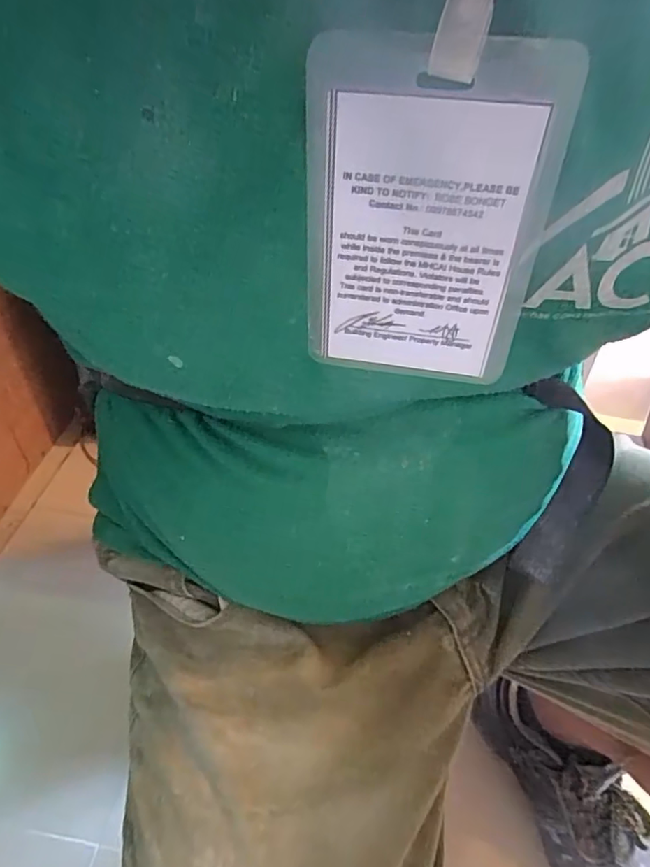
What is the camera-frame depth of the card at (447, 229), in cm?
16.5
